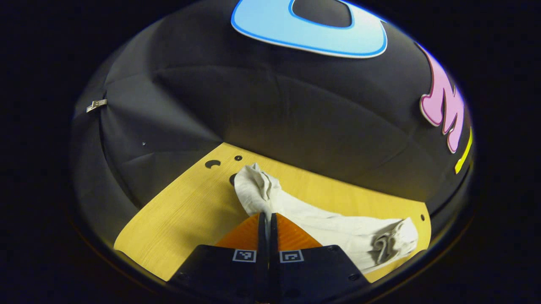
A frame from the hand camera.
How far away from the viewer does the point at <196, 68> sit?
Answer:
22.0 cm
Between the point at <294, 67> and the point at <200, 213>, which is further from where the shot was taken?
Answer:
The point at <200, 213>
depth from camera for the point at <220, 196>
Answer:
27.5 cm
